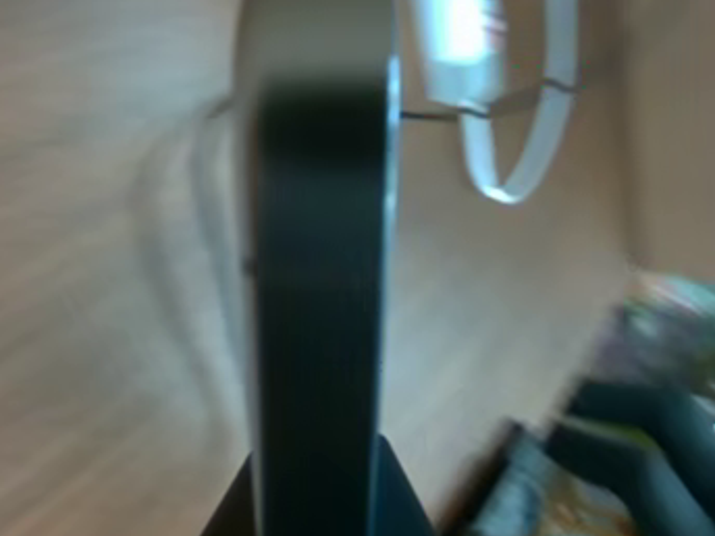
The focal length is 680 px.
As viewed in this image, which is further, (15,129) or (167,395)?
(167,395)

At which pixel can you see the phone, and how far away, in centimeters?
(321,227), 4.7 centimeters

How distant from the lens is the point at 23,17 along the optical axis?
0.244 meters

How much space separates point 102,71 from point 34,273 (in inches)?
3.46

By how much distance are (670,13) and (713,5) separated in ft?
0.137

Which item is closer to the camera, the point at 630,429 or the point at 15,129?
the point at 15,129

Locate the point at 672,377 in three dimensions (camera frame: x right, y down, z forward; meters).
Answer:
(1.002, 0.345, 2.214)

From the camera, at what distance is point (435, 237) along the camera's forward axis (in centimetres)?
49.5

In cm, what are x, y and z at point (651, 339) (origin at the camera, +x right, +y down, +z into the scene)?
(100.5, 24.2, 236.9)

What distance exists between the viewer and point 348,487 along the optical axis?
5.9cm

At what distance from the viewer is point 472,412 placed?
1.893ft

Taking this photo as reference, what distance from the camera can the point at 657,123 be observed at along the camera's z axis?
79.5 centimetres

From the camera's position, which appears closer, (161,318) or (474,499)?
(161,318)

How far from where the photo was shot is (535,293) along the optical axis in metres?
0.646

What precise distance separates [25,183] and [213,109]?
0.327 ft

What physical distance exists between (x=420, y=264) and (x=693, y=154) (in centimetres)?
48.1

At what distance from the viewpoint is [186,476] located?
33.8cm

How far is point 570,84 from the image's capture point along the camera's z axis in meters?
0.655
